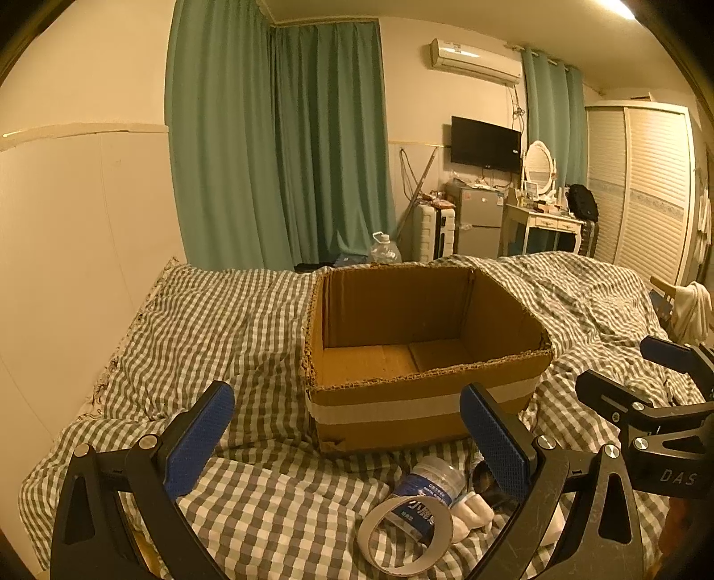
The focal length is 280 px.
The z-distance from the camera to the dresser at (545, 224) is 182.2 cm.
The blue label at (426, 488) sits 22.1 cm from the camera.
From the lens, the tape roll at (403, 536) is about 20.1 cm away.
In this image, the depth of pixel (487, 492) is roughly 22.7 cm.
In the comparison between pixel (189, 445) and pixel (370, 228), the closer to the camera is pixel (189, 445).
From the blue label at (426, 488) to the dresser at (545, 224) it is 243.8 cm.
